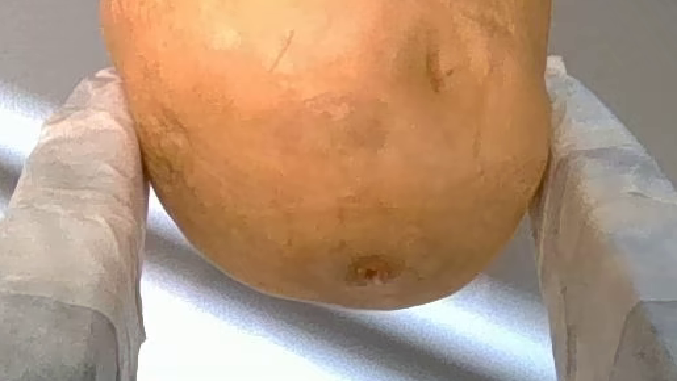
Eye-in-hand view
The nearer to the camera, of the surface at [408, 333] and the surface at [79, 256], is the surface at [79, 256].
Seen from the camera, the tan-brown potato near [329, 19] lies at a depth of 8.9 centimeters.
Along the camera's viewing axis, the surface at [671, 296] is 8.4 centimeters out.
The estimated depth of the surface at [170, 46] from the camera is 9.4 centimeters.
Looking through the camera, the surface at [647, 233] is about 9.1 centimeters away.
